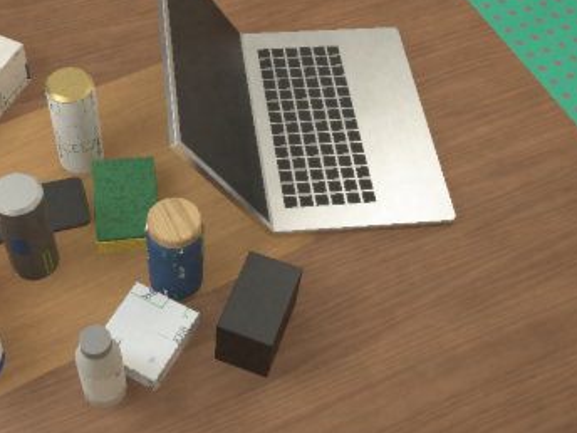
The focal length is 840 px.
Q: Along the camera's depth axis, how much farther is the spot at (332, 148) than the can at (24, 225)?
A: approx. 8.8 inches
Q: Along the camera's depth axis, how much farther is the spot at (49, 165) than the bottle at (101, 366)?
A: approx. 9.3 inches
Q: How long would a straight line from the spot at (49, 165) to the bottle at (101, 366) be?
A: approx. 13.1 inches
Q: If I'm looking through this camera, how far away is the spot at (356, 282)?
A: approx. 37.7 inches
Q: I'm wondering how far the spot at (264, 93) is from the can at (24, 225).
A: approx. 15.4 inches
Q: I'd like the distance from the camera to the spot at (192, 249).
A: approx. 33.2 inches
